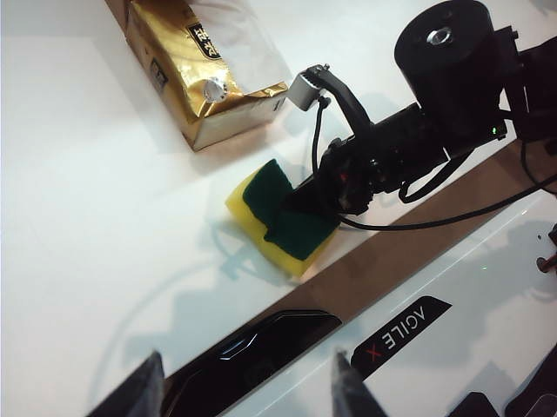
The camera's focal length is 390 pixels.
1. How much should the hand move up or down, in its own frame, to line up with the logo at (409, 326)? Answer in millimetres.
down 222
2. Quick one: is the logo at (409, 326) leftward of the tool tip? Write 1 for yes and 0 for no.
0
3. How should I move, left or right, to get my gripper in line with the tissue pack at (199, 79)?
left
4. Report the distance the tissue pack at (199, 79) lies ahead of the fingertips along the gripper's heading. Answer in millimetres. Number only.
295
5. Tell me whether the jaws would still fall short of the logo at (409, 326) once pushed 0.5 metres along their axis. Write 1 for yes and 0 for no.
0
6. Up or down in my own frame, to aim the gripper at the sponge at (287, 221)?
down
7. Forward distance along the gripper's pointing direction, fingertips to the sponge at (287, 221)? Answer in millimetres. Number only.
251
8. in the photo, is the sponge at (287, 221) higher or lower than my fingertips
higher
